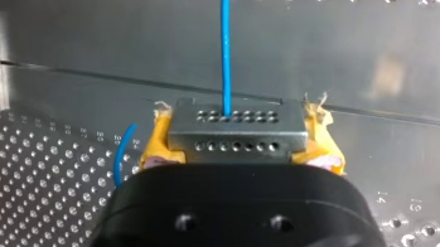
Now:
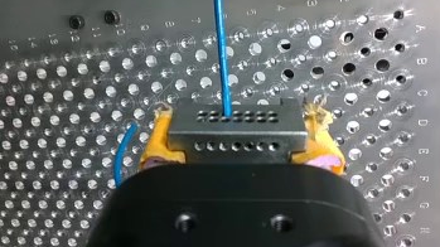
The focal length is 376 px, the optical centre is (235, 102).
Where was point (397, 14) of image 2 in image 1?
out of view
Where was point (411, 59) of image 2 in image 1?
out of view
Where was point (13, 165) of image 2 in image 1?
out of view
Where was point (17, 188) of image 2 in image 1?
out of view
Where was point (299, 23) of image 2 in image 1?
out of view
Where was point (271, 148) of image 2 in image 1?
moved
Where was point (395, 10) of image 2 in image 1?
out of view
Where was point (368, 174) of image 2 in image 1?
out of view
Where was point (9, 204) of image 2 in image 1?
out of view
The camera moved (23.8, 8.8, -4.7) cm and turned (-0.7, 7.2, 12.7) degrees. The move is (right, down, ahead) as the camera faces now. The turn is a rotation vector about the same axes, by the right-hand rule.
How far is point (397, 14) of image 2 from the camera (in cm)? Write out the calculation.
Same point in image 1: out of view, so can't triangulate
Depth ≈ 23.2 cm
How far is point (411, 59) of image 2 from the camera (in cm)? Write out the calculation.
Same point in image 1: out of view, so can't triangulate
Depth ≈ 23.7 cm
